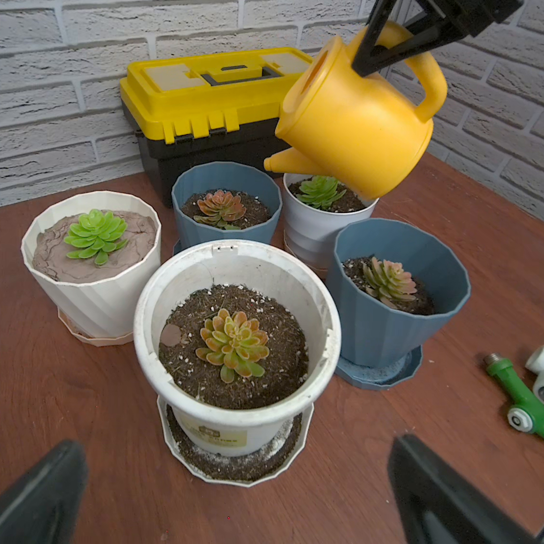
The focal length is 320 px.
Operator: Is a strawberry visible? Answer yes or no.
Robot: no
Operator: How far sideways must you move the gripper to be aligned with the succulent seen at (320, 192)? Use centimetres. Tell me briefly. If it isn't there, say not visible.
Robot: From here, 11.3 centimeters to the right.
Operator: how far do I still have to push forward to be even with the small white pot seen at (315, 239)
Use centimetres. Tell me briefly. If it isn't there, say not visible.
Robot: Roughly 34.6 centimeters ahead of the tips.
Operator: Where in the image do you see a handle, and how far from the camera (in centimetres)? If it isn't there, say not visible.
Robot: (429, 81), 26.9 centimeters
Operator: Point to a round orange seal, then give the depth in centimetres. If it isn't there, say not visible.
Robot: not visible
